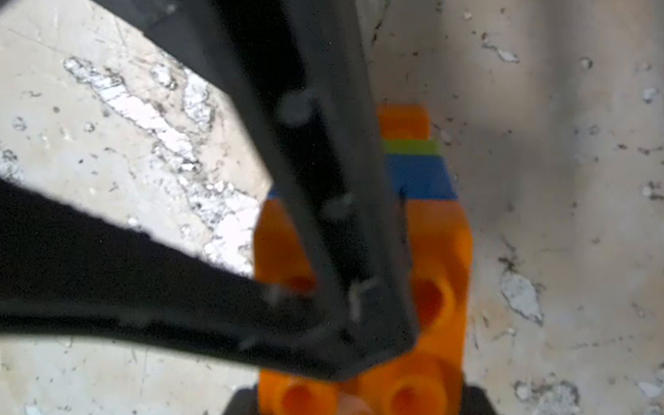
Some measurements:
<question>how far is it the top orange brick at (415, 400) to the surface at (95, 407)
Roughly is fine.</question>
<answer>5 in</answer>
<question>how far is it the surface at (87, 78) to the surface at (661, 337)
Roughly is fine.</question>
<answer>7 in</answer>
<question>how far is it the surface at (650, 40) to the surface at (124, 408)
Roughly is fine.</question>
<answer>7 in</answer>
<question>how far is it the surface at (154, 146) to the surface at (453, 296)
Roughly is fine.</question>
<answer>4 in</answer>
<question>How far away does the surface at (87, 78) sit from the point where this was shot? Roughly is fine.</question>
<answer>6 in</answer>
